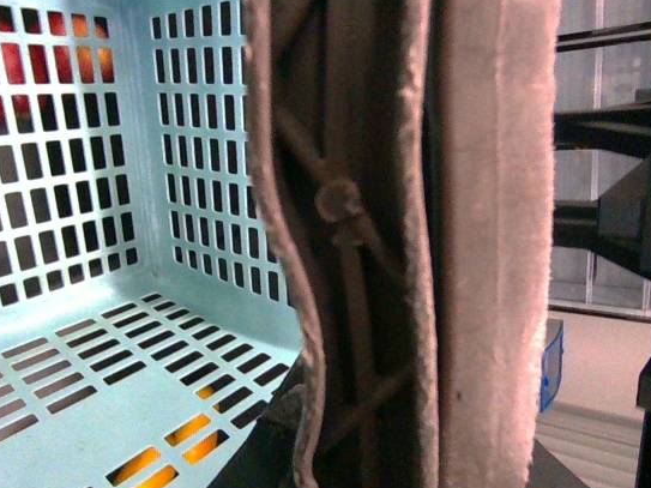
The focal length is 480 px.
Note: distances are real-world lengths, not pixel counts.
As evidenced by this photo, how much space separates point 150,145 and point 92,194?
2.03 inches

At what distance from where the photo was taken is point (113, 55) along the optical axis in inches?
12.11

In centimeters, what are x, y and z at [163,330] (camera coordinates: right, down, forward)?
(-10.9, 5.8, 32.4)

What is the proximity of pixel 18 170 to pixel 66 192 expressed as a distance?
30 mm

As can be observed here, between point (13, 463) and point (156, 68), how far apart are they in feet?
0.784

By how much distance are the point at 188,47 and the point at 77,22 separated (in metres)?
0.066

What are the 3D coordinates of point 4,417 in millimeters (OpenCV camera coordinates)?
(-165, 89, 246)

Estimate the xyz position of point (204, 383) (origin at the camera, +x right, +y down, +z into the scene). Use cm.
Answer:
(-7.0, 8.1, 27.8)

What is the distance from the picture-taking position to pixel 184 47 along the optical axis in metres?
0.300

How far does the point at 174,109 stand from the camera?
319 mm

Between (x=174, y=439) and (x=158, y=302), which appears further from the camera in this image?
(x=158, y=302)

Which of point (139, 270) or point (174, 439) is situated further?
point (139, 270)

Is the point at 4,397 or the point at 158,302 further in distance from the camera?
the point at 158,302

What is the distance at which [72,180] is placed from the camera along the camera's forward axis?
0.306 metres

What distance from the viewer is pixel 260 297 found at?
0.317 m

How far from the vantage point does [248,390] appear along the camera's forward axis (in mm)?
275

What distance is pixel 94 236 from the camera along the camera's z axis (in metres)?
0.326

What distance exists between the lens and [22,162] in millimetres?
283

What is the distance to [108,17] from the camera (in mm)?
300

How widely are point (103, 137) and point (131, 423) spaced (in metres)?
0.182

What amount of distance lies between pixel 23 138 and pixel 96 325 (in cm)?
12.6
